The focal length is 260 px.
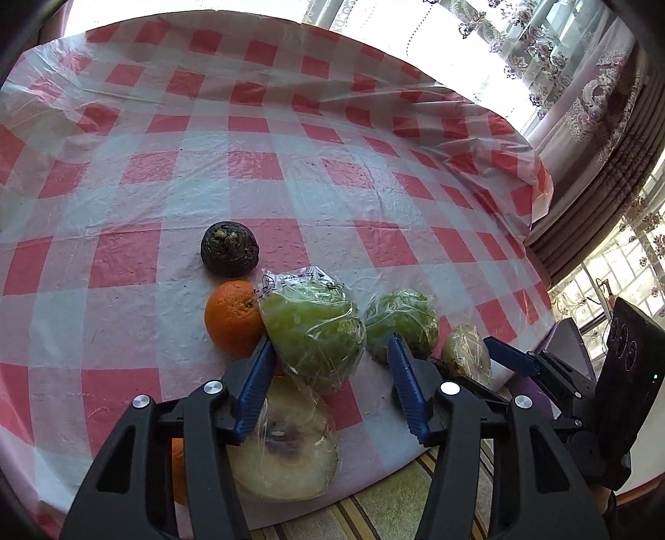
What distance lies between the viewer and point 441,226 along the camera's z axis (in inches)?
12.16

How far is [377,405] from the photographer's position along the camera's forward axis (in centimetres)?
14.9

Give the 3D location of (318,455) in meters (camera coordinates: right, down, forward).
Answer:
(-0.007, 0.081, 0.095)

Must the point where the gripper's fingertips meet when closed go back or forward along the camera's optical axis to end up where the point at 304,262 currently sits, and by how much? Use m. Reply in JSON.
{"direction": "forward", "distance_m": 0.062}

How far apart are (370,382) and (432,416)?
9.6 cm

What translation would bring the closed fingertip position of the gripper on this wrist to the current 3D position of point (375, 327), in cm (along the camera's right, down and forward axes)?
(2.8, -0.1, 3.7)

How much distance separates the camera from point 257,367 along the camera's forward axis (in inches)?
3.50

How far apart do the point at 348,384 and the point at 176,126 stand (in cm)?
34.8

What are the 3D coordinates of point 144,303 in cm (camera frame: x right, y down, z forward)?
(-11.9, 1.7, 12.8)

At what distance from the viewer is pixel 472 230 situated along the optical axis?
0.345m

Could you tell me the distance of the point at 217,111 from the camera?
0.953 ft

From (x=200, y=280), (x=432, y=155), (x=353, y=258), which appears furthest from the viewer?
(x=432, y=155)

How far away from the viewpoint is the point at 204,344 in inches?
5.20

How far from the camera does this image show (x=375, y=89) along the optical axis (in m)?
0.438

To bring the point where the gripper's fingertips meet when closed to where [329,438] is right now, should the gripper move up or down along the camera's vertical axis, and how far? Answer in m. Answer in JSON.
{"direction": "down", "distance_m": 0.043}

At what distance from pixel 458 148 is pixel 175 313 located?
0.568 meters

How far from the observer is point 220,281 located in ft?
0.520

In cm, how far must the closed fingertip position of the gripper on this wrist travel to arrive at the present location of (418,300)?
7.2

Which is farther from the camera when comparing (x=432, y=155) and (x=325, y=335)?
(x=432, y=155)

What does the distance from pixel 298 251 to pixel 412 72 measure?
0.578 meters

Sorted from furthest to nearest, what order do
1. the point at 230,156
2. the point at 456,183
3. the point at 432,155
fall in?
the point at 432,155
the point at 456,183
the point at 230,156

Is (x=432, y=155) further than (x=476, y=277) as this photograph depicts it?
Yes

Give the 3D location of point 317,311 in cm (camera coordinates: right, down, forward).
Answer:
(-0.7, 1.6, 11.2)

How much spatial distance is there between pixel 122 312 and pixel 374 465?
181mm

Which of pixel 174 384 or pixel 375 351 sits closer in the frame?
pixel 174 384

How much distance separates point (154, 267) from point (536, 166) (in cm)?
57.9

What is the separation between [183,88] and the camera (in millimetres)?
267
